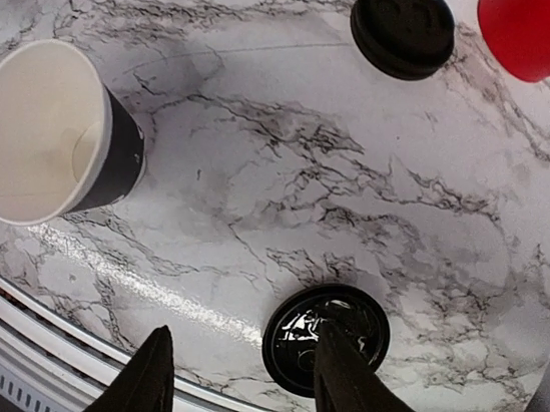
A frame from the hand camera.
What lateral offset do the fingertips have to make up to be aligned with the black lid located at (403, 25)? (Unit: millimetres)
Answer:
122 to the right
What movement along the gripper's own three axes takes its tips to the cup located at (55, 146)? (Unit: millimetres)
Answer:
129 to the left, 6 up, 142 forward
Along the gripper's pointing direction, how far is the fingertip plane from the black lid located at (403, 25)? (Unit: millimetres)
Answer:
186
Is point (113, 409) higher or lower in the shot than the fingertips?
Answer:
lower
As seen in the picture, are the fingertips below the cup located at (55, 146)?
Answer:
yes
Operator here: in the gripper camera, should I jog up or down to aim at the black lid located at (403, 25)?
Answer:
up
